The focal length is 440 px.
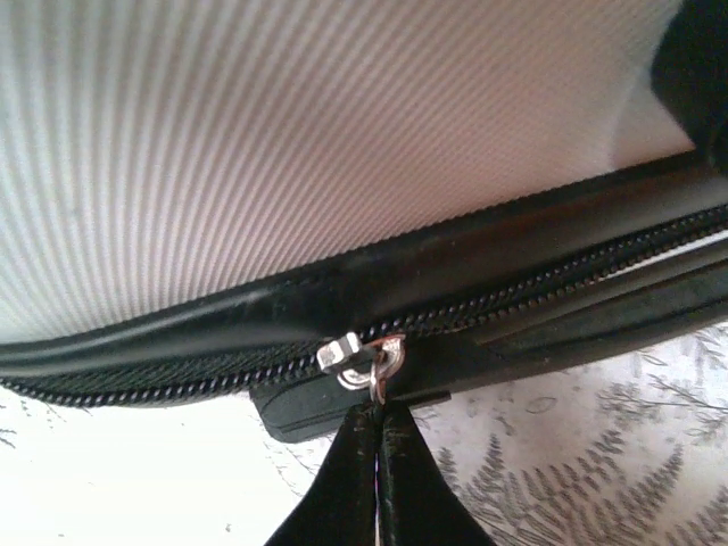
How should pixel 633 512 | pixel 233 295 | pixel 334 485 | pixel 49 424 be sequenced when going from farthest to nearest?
pixel 49 424
pixel 633 512
pixel 233 295
pixel 334 485

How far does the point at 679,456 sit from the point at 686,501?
14mm

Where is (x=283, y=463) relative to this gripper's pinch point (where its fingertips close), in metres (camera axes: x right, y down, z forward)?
(-0.033, 0.038, 0.071)

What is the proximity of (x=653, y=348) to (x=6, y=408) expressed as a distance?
26.3cm

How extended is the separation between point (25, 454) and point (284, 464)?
0.341 feet

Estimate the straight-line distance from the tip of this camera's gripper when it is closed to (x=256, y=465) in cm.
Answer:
9.2

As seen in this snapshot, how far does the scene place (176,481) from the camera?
0.546ft

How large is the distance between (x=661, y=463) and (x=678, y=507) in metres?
0.01

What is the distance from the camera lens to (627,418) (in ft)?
0.54

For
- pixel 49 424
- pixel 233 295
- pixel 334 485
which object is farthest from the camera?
pixel 49 424

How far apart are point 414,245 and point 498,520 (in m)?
0.12

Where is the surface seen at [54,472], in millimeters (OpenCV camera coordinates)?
(-121, 76, 170)

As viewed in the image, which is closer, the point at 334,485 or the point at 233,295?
the point at 334,485

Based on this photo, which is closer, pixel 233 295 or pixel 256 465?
pixel 233 295

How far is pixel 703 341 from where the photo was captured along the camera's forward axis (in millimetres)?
174

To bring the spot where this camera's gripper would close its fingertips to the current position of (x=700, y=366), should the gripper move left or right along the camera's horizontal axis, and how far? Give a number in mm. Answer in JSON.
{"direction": "right", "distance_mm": 128}

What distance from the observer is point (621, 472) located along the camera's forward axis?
0.16m

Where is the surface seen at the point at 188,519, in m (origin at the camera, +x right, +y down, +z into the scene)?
(-0.065, 0.089, 0.161)

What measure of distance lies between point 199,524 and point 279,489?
31 millimetres

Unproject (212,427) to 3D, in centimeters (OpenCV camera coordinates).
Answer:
(-6.0, 5.9, 17.3)

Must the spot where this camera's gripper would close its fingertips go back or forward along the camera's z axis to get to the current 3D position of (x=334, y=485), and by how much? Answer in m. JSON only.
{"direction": "back", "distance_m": 0.036}

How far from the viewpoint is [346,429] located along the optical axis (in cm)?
7.7

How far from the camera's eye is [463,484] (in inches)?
6.33

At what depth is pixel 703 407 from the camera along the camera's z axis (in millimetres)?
165

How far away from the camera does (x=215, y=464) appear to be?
16.8 centimetres

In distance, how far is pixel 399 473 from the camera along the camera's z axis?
0.205 ft

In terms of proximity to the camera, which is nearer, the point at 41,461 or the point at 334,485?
the point at 334,485
